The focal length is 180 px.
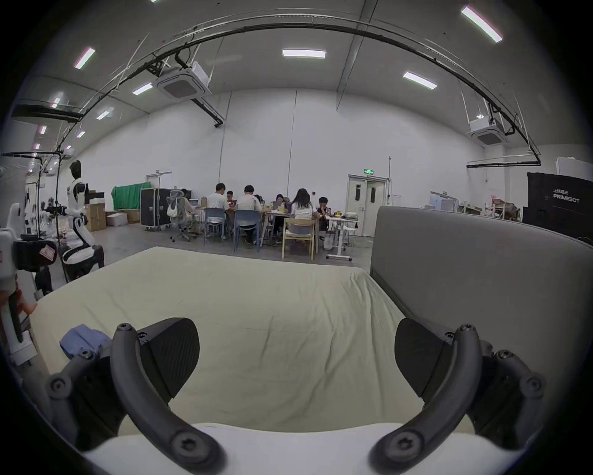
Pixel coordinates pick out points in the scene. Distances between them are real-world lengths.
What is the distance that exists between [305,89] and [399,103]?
3824mm

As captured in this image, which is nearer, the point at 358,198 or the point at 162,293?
the point at 162,293

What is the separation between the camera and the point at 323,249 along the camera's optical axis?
155.63 inches

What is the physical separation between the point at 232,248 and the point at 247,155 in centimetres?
393.4

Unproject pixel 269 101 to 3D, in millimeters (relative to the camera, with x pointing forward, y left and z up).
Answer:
(5272, 996, 5085)

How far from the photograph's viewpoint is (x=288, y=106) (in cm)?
530.5

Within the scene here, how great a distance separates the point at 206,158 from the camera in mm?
5722

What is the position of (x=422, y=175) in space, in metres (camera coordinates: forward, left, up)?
(5.668, -5.093, 2.541)

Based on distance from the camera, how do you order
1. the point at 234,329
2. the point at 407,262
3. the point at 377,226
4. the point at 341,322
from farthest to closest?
the point at 377,226 > the point at 407,262 > the point at 341,322 > the point at 234,329

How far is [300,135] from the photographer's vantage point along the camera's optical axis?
18.155ft

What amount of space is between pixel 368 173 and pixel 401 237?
5.79m

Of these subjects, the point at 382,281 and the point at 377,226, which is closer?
the point at 382,281

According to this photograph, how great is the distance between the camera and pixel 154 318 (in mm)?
524

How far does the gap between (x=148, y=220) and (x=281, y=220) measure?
13.534 ft

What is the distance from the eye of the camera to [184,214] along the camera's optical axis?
3.39 metres

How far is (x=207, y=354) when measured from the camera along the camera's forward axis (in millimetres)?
436

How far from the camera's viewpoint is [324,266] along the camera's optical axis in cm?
136.2

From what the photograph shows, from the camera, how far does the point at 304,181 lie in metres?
5.86

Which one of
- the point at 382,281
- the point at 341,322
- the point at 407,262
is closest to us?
the point at 341,322

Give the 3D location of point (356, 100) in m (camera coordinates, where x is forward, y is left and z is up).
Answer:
(5.169, -2.318, 5.307)

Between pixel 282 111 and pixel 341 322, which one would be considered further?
pixel 282 111

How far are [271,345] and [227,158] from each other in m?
6.61

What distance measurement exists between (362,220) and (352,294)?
5747 mm
